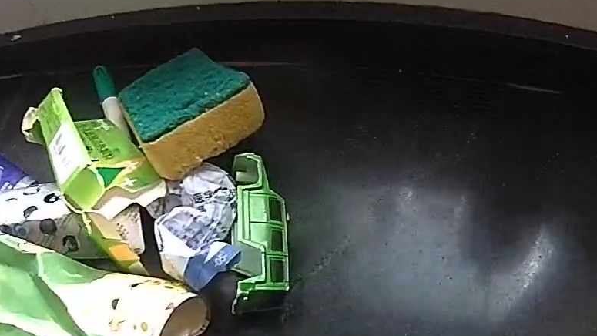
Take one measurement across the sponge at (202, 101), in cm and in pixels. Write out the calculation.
True span ≈ 6.4 cm
Opposite edges: (137, 141), (247, 75)
Apparent span = sqrt((247 - 137)^2 + (141 - 75)^2) = 128 px
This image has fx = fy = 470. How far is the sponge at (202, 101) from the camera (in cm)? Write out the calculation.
Depth = focal length * true span / apparent span = 470 * 6.4 / 128 = 23.5 cm
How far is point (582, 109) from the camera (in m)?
0.24
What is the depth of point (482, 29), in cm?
23.3
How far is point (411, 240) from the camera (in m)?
0.23
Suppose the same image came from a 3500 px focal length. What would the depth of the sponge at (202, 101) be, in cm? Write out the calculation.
Depth = focal length * true span / apparent span = 3500 * 6.4 / 128 = 175.0 cm
